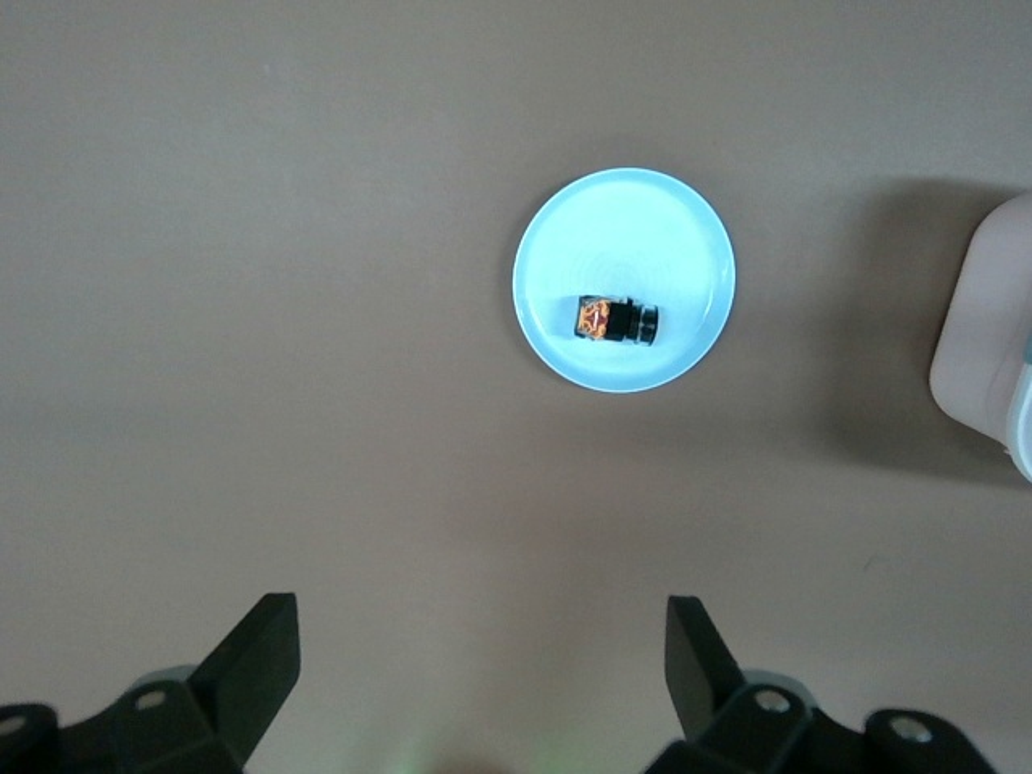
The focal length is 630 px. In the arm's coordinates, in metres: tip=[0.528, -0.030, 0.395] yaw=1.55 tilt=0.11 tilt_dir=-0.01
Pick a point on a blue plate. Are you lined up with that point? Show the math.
Blue plate: at (624, 233)
Going straight down, the gripper lands at: (508, 373)
Gap right in the image ≈ 0.100 m
Gap up in the image ≈ 0.119 m
Image right, in the arm's axes = (cos(yaw), sin(yaw)) = (cos(1.55), sin(1.55)) = (0.021, 1.000)
Image up, in the arm's axes = (-sin(yaw), cos(yaw)) = (-1.000, 0.021)
Move = gap right × image right + gap up × image up = 0.100 × (0.021, 1.000) + 0.119 × (-1.000, 0.021) = (-0.117, 0.102) m
Goal = tip + move = (0.528, -0.030) + (-0.117, 0.102) = (0.411, 0.072) m
Distance to move = √((-0.117)² + 0.102²) = 0.155 m
Lined up (within 0.02 m)? 0.155 ≥ 0.02, so no
